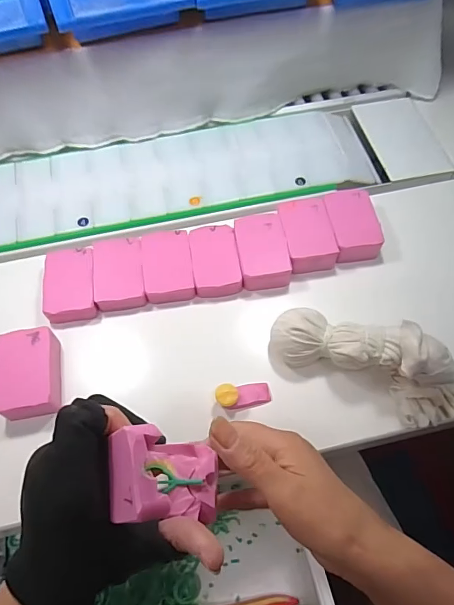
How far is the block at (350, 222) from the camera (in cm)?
42.2
